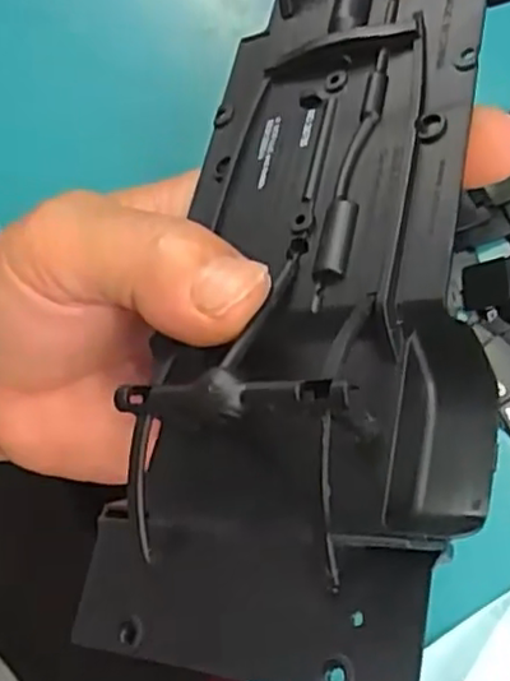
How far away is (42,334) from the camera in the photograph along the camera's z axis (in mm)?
182

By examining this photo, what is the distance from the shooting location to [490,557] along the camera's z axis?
210mm

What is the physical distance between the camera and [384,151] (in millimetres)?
165

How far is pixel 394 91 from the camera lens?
0.564 ft

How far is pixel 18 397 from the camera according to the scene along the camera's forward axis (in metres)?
0.199

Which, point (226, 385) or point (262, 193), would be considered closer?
point (226, 385)

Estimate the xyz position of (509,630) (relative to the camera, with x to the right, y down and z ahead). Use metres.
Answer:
(0.065, 0.074, 0.203)

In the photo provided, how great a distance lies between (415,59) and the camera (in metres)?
0.173

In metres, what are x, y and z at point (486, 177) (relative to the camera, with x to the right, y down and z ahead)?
(0.047, -0.033, 0.159)

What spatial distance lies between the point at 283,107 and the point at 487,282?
0.080 meters

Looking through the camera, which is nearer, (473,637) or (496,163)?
(496,163)

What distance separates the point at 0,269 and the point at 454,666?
5.80 inches

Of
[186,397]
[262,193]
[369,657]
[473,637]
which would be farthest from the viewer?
[473,637]

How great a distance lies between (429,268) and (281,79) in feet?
0.241

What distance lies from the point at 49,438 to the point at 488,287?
0.127m

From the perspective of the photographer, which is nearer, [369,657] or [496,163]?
[369,657]

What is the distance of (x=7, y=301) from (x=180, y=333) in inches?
1.77

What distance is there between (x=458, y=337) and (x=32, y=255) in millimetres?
89

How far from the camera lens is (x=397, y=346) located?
0.146 m

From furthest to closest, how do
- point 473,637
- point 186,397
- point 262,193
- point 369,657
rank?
point 473,637
point 262,193
point 186,397
point 369,657

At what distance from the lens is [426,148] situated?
0.518ft

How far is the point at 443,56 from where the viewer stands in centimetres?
16.6

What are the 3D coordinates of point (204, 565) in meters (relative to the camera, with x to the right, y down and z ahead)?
(-0.009, 0.042, 0.152)
